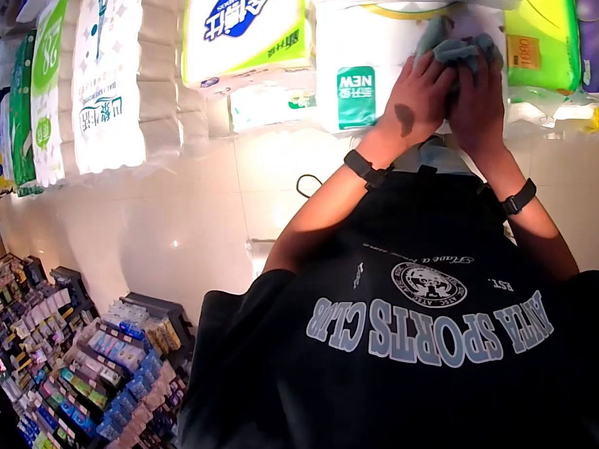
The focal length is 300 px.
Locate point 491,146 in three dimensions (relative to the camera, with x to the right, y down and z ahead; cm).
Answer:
(26.3, -11.1, 34.7)

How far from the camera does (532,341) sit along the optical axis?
0.620 feet

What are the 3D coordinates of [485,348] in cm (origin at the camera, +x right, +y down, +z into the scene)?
(13.8, 10.2, 18.8)

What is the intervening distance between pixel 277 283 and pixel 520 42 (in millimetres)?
529

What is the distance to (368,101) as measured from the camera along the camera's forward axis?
1.419 feet

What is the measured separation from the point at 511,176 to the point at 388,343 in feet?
1.014

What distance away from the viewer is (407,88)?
37.3cm

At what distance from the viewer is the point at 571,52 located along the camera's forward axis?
290mm

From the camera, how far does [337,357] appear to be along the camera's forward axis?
0.214 metres

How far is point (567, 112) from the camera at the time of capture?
505 millimetres

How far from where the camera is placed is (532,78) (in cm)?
34.2

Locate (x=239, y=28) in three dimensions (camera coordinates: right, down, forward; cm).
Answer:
(-12.4, -32.3, 42.7)

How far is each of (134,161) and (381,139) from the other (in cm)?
51.4

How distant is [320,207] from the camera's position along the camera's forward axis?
40.8 cm

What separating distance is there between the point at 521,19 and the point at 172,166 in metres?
0.780

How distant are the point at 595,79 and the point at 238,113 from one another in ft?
3.054

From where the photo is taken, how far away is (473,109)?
0.345 m
